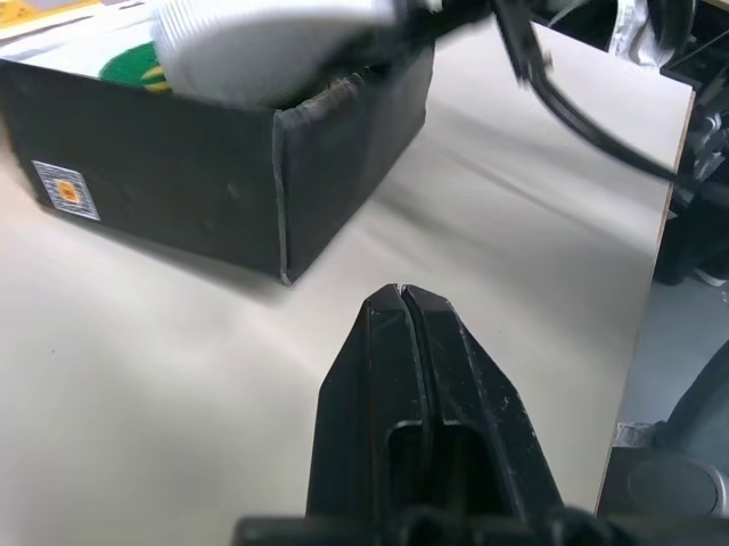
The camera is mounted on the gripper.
Give me the range from the camera to the spot at pixel (572, 265). I need it in centimetres. Leave out the unit.
26

Distance to the spot at pixel (638, 54) exceeds distance to the spot at pixel (59, 366) by how much in centimetres? Leave out the unit.
69

How far are the spot at pixel (572, 265) and the spot at pixel (573, 191) from each other in centimetres? Leave out the unit.
8

Compare the spot at pixel (343, 356) with the spot at pixel (573, 191): which one is closer to the camera?
spot at pixel (343, 356)

Measure how far the spot at pixel (280, 178) and the spot at pixel (358, 193) are from each other. I need it in centimetres. Leave out the unit.
9

Give me the direct distance from the spot at pixel (343, 356) to the spot at pixel (638, 54). I need it in centimetres. Leave out the unit.
104

does the spot at pixel (358, 193) exceed 30 cm in distance from the camera
Write 1 for yes and 0 for no.
0

depth from camera for the spot at pixel (280, 178)
I need it in centimetres. Leave out the unit.
16

